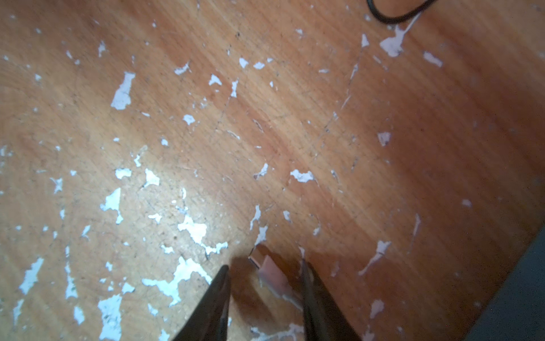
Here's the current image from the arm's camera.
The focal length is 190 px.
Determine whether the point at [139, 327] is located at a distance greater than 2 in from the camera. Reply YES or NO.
YES
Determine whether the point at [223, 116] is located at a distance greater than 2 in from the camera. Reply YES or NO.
YES
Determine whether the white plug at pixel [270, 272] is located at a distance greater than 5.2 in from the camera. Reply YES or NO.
NO
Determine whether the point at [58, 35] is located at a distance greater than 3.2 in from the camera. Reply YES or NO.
YES
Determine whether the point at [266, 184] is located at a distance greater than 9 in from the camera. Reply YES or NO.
NO
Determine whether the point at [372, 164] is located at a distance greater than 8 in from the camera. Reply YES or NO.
NO
